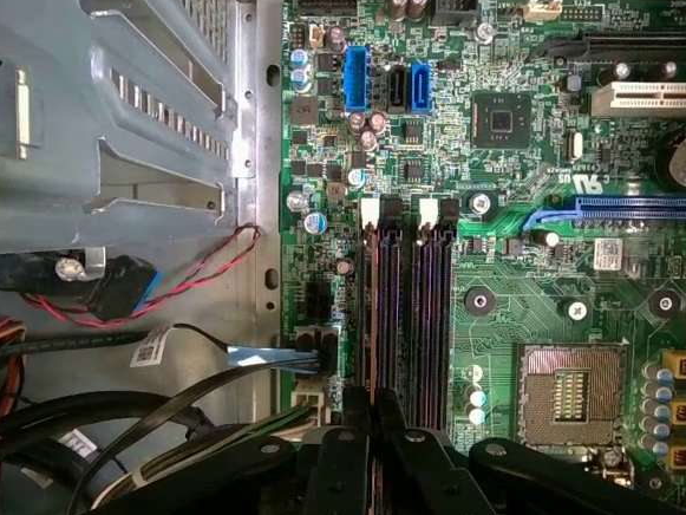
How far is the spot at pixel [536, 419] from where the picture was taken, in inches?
About 7.5 in
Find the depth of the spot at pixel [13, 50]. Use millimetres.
About 60 mm
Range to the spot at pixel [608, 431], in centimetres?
About 19.1 cm
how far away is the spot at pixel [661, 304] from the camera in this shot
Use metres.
About 0.189 m
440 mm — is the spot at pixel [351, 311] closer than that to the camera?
Yes
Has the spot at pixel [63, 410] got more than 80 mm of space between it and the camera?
Yes
